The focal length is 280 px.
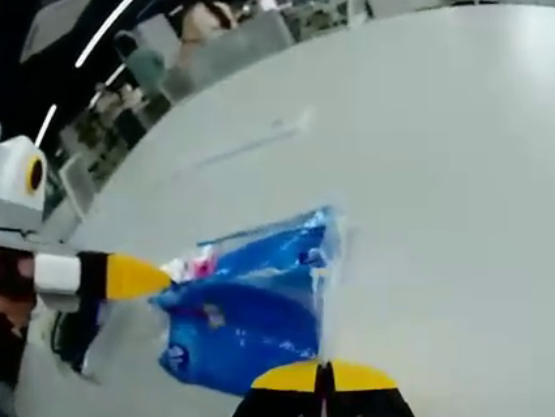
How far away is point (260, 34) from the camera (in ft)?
2.83

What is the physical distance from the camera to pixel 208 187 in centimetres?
30.9

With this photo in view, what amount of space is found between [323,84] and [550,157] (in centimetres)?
31.4

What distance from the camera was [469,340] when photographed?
0.09m

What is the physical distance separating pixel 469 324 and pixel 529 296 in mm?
35

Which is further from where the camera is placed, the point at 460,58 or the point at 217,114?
the point at 217,114

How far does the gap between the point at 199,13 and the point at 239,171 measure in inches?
95.73

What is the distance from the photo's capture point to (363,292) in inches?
5.26

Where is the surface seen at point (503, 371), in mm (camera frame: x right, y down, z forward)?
(91, 66, 70)

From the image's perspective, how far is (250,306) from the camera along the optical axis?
14.0 centimetres

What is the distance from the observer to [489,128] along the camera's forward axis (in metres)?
0.16

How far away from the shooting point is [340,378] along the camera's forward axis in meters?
0.08

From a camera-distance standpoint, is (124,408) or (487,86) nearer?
(124,408)

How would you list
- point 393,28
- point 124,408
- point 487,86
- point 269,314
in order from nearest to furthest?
1. point 269,314
2. point 124,408
3. point 487,86
4. point 393,28

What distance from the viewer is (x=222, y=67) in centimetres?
96.1

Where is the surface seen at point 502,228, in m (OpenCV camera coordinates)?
(0.119, 0.008, 0.112)

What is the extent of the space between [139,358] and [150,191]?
0.30m

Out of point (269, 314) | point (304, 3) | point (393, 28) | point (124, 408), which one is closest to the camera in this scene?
point (269, 314)

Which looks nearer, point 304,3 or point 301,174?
point 301,174

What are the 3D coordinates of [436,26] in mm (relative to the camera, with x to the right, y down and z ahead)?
(291, -372, 391)

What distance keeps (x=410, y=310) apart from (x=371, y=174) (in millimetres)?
107

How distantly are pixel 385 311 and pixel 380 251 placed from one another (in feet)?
0.12

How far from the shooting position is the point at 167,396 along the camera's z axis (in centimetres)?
14.5
